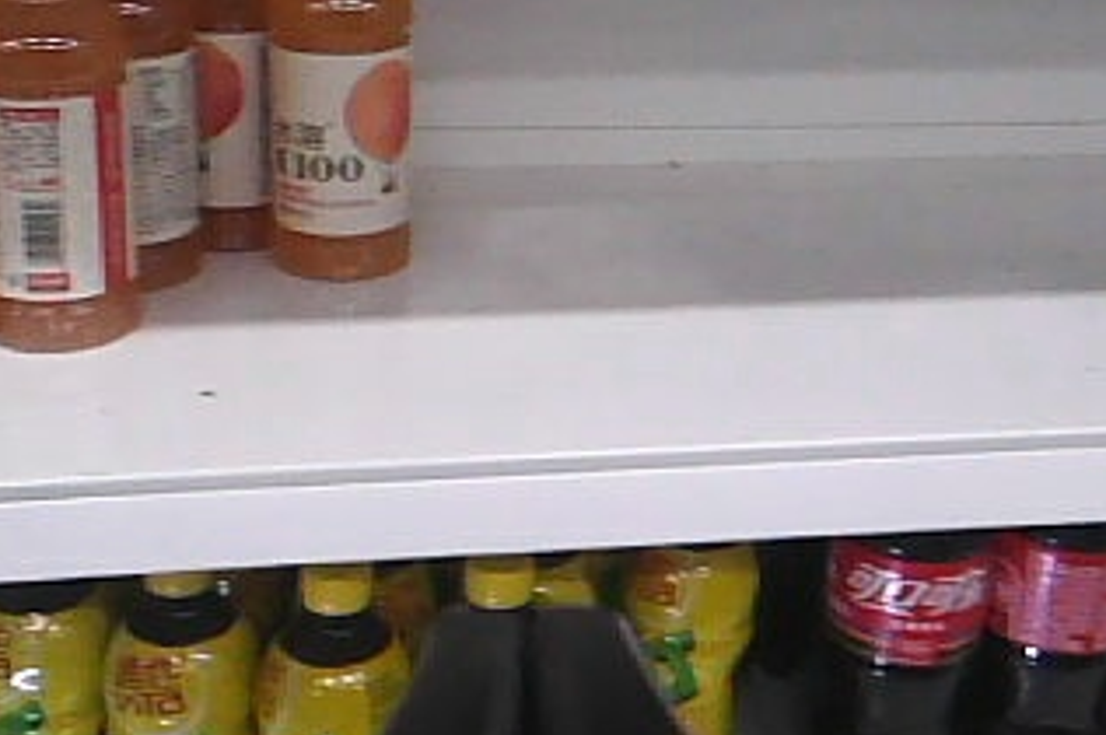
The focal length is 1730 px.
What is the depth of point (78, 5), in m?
0.65
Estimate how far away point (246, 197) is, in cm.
79.1
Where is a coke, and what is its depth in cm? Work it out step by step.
Pixel: (911, 596)
Endpoints: (818, 664), (956, 684)
Size in the image = sqrt((956 - 818)**2 + (684 - 664)**2) = 139 px
Real size ~ 6.8 cm
Depth = focal length * real size / size in the image = 1730 * 6.8 / 139 = 84.6 cm
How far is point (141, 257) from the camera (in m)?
0.73
